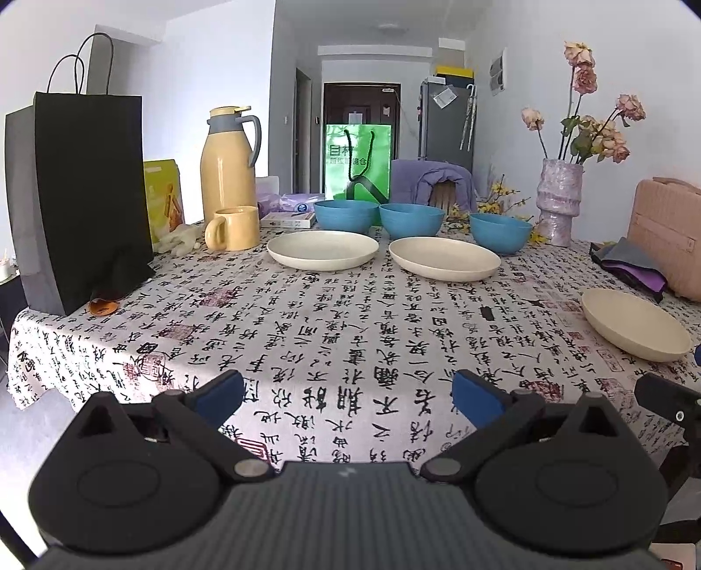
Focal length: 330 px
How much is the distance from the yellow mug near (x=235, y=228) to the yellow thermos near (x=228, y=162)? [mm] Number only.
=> 192
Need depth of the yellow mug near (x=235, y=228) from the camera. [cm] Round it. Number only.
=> 59
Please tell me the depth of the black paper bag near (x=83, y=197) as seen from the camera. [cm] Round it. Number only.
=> 35
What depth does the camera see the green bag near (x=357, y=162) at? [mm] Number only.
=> 789
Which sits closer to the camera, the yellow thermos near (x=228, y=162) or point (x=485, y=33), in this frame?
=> yellow thermos near (x=228, y=162)
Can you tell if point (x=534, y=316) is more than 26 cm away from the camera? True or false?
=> True
